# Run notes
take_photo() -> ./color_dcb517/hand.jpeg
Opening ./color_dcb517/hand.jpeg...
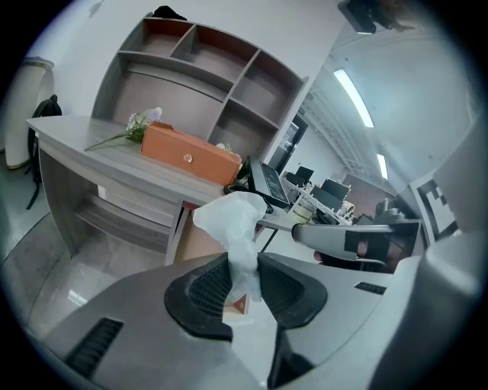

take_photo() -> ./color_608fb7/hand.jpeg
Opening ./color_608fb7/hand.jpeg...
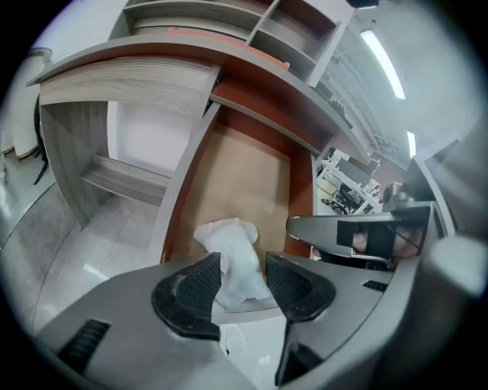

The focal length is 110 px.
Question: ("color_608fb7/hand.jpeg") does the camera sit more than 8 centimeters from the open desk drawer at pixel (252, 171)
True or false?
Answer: True

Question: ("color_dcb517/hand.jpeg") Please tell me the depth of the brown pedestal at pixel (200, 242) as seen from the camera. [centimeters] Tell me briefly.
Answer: Maybe 27.5 centimeters.

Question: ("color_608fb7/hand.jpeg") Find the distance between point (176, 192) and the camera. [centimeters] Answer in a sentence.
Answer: It's about 9.3 centimeters away.

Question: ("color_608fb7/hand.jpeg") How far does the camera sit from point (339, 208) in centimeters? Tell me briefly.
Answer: 233.0 centimeters from the camera.

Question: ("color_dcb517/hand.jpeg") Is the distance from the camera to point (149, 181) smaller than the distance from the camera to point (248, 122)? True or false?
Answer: True

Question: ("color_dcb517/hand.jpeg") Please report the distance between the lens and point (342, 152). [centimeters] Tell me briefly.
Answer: Roughly 325.5 centimeters from the viewpoint.

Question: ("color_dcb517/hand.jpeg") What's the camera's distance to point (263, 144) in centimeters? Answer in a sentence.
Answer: The camera is 54.8 centimeters from point (263, 144).

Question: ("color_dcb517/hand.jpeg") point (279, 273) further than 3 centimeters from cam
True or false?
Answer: True

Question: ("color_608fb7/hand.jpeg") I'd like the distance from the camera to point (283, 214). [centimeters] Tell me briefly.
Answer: Roughly 20.4 centimeters from the viewpoint.

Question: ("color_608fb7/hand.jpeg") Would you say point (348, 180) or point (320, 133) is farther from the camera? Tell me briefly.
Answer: Looks like point (348, 180).

